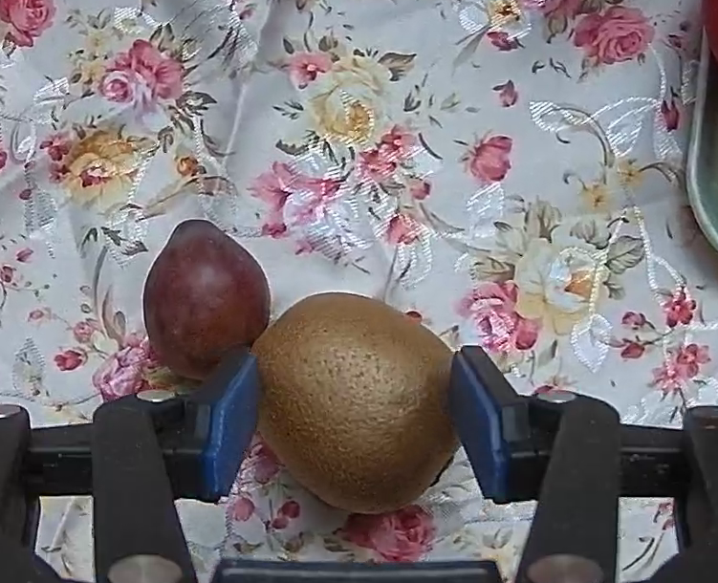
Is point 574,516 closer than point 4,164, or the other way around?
point 574,516

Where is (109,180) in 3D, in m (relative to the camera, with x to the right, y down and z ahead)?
(-0.075, -0.032, 0.205)

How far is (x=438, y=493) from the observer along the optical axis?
195 millimetres

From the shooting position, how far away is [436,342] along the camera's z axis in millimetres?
174

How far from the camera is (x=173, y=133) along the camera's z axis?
0.683 ft

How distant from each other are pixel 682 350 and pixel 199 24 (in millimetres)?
181

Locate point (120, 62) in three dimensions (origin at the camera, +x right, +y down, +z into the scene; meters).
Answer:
(-0.076, -0.071, 0.210)

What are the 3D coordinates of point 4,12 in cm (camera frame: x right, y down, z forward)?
(-12.3, -9.3, 21.1)

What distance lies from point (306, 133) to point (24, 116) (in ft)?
0.300

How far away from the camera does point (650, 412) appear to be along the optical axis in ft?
0.658

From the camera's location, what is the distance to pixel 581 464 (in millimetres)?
86

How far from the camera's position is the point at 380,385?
0.532ft

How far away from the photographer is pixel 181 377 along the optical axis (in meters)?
0.197

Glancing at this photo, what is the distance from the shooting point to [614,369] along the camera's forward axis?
202 mm

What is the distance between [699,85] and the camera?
207mm

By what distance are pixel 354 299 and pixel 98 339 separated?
7.9 centimetres

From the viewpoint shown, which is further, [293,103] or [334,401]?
[293,103]

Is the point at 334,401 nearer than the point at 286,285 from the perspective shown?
Yes

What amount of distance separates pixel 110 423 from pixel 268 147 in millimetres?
126

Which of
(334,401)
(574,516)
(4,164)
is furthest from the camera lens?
(4,164)

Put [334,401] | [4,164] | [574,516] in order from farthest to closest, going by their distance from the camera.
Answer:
[4,164], [334,401], [574,516]

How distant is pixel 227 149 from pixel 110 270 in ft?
0.163
